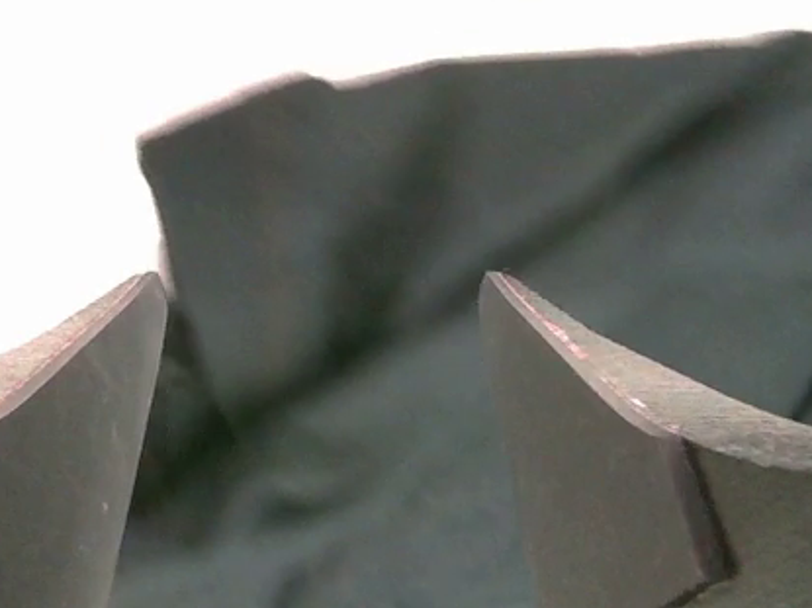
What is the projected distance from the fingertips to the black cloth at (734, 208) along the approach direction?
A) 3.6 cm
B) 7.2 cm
B) 7.2 cm

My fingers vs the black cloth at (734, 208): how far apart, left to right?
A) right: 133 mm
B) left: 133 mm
A) right: 133 mm

